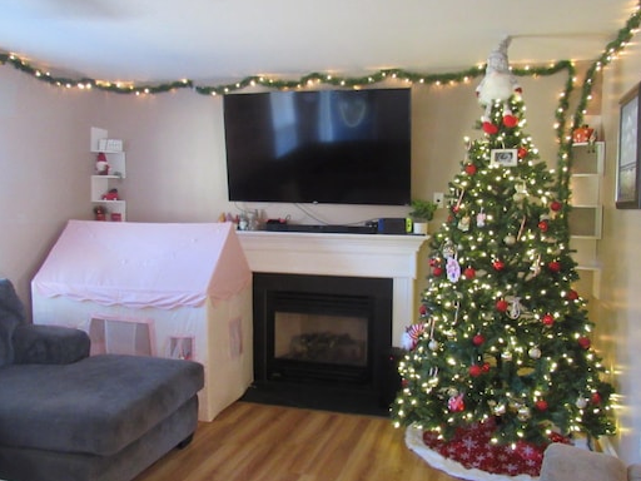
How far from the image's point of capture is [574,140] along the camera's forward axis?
3.52 metres

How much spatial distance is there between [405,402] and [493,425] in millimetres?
650

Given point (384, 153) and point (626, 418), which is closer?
point (626, 418)

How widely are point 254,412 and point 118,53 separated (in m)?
2.64

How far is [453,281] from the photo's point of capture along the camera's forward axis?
3.02 meters

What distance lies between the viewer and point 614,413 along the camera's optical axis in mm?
2951

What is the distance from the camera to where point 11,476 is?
8.33 ft

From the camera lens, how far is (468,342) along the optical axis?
2995 millimetres

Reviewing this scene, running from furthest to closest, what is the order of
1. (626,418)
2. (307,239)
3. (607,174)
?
(307,239)
(607,174)
(626,418)

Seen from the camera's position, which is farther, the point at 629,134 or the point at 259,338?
the point at 259,338

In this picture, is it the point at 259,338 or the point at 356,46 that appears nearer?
the point at 356,46

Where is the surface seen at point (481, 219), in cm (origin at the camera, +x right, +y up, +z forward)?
(90, 12, 298)

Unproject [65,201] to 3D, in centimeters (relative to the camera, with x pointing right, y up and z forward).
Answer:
(-201, 31, 432)

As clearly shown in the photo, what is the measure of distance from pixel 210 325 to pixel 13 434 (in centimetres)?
128

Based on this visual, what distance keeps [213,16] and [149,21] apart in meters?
0.38

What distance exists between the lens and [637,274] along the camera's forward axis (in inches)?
102

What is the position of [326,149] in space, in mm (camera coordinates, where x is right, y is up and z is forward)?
(44, 675, 3995)

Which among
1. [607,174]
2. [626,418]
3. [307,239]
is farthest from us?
[307,239]

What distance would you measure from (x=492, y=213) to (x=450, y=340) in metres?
0.77

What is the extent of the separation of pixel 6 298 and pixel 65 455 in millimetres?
1331

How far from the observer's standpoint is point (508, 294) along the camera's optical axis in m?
2.96

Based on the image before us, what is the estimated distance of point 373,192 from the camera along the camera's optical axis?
3.98m

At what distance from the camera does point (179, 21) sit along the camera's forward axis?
3039mm
